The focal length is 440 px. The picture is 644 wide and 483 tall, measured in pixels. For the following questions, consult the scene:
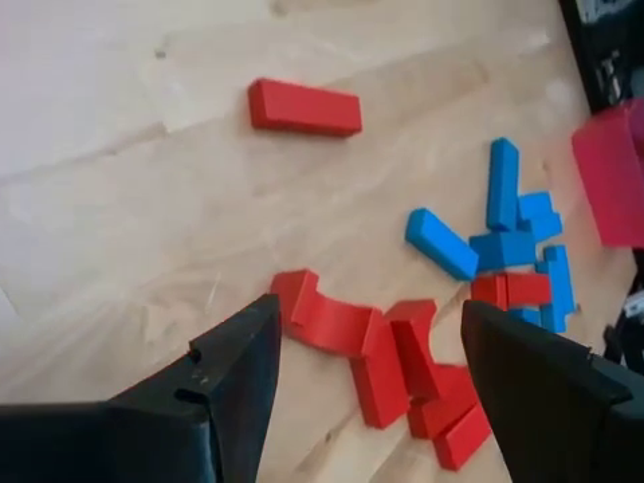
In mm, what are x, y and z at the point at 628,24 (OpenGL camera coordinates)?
(425, 300, -586)

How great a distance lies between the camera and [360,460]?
0.27 m

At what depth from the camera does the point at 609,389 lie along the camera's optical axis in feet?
0.20

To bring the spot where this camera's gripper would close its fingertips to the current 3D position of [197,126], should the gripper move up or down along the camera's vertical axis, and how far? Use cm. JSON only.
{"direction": "up", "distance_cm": 8.0}

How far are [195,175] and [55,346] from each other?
100 mm

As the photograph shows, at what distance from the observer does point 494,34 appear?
1.534 ft

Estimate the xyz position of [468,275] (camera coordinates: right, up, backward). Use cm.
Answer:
(11.9, -2.8, -34.9)

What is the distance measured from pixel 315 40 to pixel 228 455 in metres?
0.28

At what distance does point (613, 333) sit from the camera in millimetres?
575

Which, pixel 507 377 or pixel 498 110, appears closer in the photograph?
pixel 507 377

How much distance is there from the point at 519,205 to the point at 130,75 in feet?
1.17

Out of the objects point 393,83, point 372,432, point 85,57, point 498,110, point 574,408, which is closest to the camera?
point 574,408

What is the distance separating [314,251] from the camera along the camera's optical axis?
0.882 ft

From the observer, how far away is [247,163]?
24.7 cm

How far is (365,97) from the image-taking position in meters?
0.32

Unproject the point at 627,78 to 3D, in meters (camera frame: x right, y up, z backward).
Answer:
(0.465, 0.248, -0.643)

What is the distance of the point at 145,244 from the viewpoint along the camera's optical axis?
20.6 centimetres

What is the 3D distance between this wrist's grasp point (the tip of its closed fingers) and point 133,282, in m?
0.14

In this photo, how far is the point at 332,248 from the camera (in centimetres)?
27.8

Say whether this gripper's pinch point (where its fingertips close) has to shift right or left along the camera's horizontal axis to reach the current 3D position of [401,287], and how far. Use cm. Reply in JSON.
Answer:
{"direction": "right", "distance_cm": 4.5}

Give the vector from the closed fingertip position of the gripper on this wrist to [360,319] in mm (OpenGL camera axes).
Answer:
(9, -25, -141)

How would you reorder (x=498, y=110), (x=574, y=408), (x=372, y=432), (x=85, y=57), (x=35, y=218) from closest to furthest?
(x=574, y=408), (x=35, y=218), (x=85, y=57), (x=372, y=432), (x=498, y=110)

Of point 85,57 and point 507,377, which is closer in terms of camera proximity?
point 507,377

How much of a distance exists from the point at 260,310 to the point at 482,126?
388mm

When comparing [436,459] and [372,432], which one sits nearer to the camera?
[372,432]

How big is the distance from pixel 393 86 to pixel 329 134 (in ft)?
0.31

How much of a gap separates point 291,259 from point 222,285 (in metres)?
0.05
